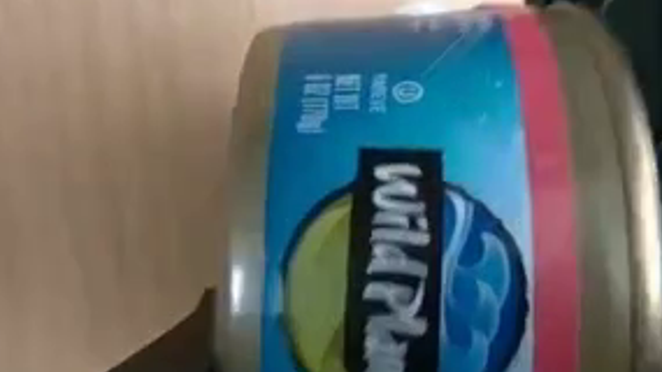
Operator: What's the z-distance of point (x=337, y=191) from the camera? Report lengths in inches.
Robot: Around 3.1 inches.
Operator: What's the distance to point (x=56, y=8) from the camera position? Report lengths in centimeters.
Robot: The camera is 10.9 centimeters from point (x=56, y=8).
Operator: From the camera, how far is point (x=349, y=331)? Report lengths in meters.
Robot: Roughly 0.076 meters.
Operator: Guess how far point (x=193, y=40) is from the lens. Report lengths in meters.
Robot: Maybe 0.125 meters.
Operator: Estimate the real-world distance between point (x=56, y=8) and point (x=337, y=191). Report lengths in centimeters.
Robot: Just about 5.7 centimeters.
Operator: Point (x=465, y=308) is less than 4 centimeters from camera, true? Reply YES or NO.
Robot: NO.
